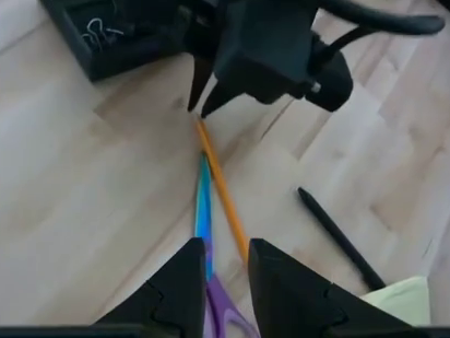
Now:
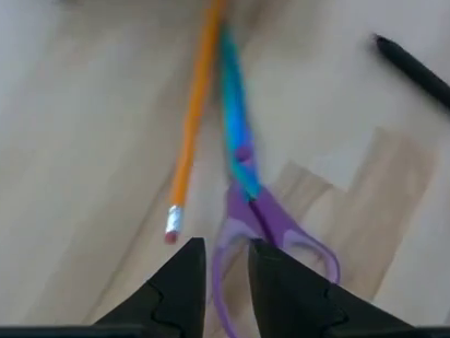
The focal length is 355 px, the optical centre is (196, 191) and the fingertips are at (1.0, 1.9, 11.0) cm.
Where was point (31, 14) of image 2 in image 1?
[70, 114]
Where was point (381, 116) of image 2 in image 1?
[298, 240]
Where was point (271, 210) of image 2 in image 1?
[218, 293]
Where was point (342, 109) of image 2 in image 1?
[273, 231]
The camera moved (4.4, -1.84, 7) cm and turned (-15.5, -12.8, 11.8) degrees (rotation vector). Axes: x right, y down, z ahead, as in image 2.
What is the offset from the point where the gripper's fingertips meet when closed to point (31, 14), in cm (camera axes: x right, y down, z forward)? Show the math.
Match in image 1: (70, 114)
Lens distortion: small
Corrected for the turn = (70, 114) rotated by (15.5, 12.8, -11.8) degrees = (124, 34)
Parallax in x = 124 - 31 = 93 px
Pixels from centre = 124 - 196 = -72 px
Depth = (focal length * move right - pixels from centre * move ahead) / parallax = (355 * 4.4 - (-72) * 7) / 93 = (1562 - (-504)) / 93 = 2066 / 93 = 22.2 cm
Right of the camera ~ -10.5 cm
Down from the camera ~ -11.2 cm
From the fingertips = (right, down, depth) - fingertips = (-10.5, -11.2, 22.2) - (1.0, 1.9, 11.0) = (-11.5, -13.1, 11.2) cm
Between the fingers? no
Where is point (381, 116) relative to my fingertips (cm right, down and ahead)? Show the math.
Match in image 1: (298, 240)
Lens distortion: small, but the shift is too small to rely on once the turn is undone
Estimated depth ~ 22.2 cm
Right of the camera ~ 11.7 cm
Down from the camera ~ -4.8 cm
From the fingertips = (right, down, depth) - fingertips = (11.7, -4.8, 22.2) - (1.0, 1.9, 11.0) = (10.7, -6.7, 11.2) cm
Between the fingers? no
